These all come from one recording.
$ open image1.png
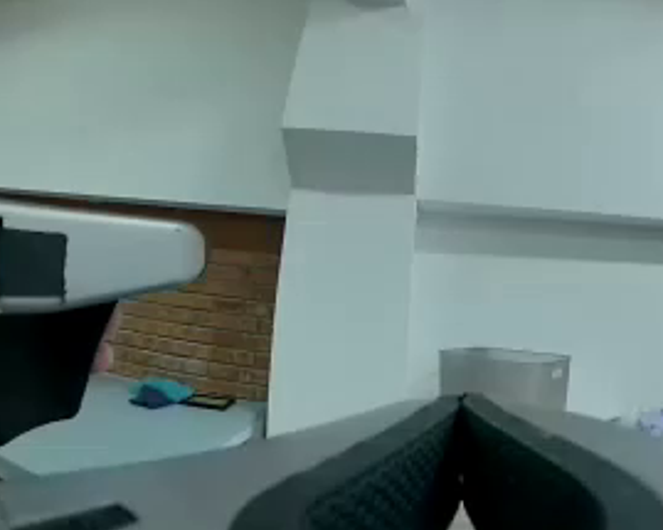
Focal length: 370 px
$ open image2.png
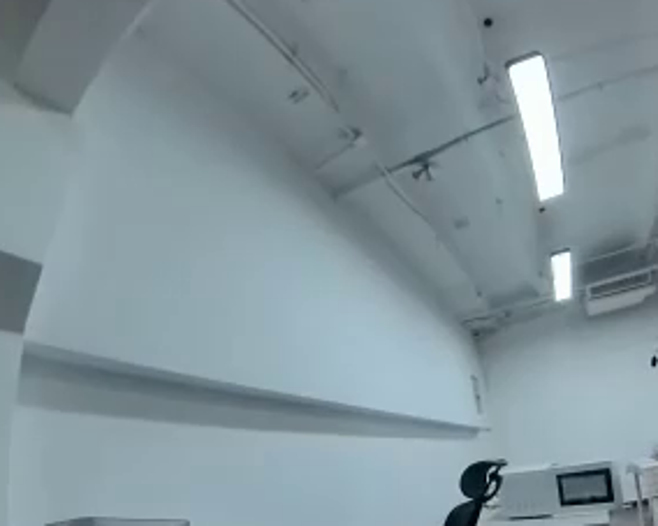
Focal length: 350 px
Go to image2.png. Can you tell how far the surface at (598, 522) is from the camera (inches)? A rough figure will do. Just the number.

35

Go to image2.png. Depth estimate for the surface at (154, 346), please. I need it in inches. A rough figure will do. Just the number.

42

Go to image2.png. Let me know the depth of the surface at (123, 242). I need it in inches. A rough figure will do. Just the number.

45

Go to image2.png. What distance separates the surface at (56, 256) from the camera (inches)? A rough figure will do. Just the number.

36

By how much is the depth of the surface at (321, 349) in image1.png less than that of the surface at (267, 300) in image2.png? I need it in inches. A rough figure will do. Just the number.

19

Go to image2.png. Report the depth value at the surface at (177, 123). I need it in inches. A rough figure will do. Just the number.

63

